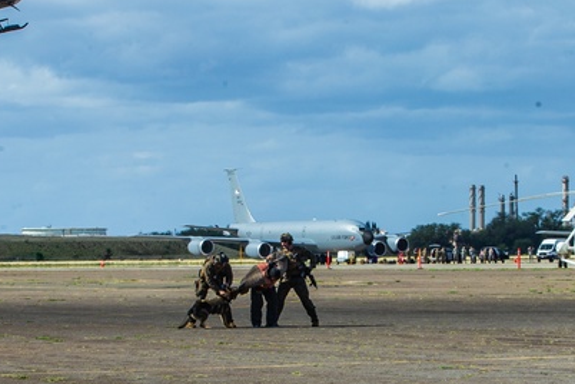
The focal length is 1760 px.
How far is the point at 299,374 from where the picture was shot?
20311mm

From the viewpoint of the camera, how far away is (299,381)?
63.4ft

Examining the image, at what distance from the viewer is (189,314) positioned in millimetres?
30645

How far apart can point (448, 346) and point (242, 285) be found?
600 cm

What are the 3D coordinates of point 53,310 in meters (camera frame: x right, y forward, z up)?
(-5.34, 40.27, -2.70)

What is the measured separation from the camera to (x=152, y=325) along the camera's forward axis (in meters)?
32.1

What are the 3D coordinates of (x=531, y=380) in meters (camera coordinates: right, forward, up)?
(2.67, 19.27, -2.06)

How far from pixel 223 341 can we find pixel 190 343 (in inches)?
21.0

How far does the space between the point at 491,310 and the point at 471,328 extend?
7.66 metres

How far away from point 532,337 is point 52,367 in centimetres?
865

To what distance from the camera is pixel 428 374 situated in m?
20.2

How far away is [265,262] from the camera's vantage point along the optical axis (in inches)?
1226

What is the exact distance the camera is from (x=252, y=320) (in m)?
31.0

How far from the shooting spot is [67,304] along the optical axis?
43863 millimetres

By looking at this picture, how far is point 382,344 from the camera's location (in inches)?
1014

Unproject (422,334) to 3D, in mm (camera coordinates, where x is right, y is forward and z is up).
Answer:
(2186, 28444, -2302)
